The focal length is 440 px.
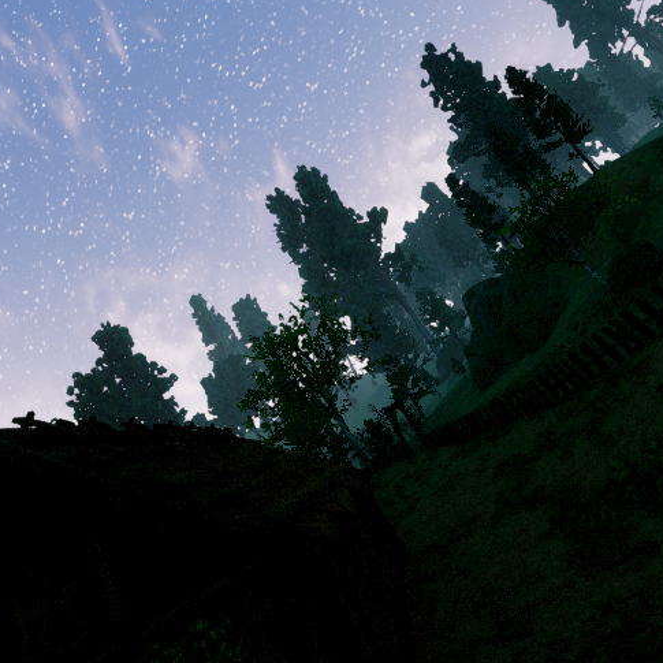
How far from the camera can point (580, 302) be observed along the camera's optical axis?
38452 millimetres

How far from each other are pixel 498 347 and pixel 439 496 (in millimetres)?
31035

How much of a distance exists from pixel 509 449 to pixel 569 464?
156 inches

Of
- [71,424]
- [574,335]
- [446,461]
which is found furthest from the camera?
[574,335]

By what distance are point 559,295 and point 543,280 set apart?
20.1ft

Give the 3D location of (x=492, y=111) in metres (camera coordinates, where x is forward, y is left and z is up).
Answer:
(76.61, -28.63, 38.88)

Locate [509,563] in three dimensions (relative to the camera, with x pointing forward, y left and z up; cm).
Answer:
(1098, -444, -576)

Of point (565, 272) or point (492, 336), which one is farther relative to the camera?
point (492, 336)

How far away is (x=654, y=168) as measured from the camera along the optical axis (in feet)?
131

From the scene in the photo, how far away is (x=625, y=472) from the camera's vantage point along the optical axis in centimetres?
1105

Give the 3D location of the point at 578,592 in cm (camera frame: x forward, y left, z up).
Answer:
(815, -458, -479)

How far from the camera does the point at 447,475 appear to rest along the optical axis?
21.2 m

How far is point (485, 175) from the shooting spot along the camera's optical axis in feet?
253

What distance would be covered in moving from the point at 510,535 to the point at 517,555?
5.33ft

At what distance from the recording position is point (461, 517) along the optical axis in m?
17.1

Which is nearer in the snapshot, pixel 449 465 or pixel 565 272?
pixel 449 465

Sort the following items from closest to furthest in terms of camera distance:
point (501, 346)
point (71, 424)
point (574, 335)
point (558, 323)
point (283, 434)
point (71, 424)
point (574, 335)
point (558, 323)
point (501, 346)
point (283, 434)

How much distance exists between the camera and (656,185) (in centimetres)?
3914

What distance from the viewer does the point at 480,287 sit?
64457 millimetres

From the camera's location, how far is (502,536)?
1296 centimetres

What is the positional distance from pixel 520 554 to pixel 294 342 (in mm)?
26834

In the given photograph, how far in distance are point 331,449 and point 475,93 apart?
63.1 metres
